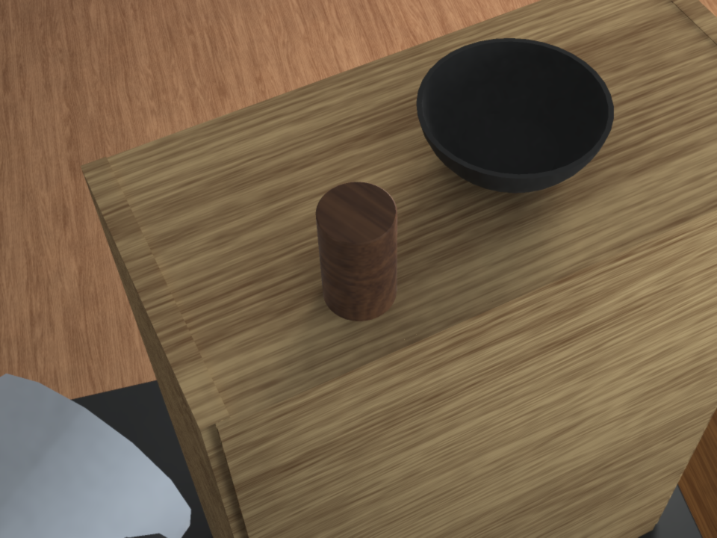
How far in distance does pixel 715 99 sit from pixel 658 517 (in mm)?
520

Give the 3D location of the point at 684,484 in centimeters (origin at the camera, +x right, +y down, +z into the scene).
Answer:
(46.0, 30.4, 148.3)

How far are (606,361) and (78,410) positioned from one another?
1.274 feet

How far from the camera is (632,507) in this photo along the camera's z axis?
0.94 metres

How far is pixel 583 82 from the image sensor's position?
0.59 meters

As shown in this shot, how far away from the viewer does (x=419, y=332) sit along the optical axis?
53.2 cm

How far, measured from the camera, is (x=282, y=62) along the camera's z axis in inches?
93.51

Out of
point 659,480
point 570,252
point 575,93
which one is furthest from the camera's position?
point 659,480

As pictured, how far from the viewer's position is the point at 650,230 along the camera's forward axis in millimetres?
567

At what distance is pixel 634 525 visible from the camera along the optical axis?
3.255 feet

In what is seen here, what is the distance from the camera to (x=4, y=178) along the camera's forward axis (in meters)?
2.19

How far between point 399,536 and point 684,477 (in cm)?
87.5

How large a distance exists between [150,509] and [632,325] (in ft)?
1.19

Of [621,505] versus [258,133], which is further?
[621,505]

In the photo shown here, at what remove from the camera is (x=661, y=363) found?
2.324 ft

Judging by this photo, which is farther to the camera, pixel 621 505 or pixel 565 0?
pixel 621 505

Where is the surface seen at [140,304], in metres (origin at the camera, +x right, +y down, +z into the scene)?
(-0.118, 0.019, 0.571)
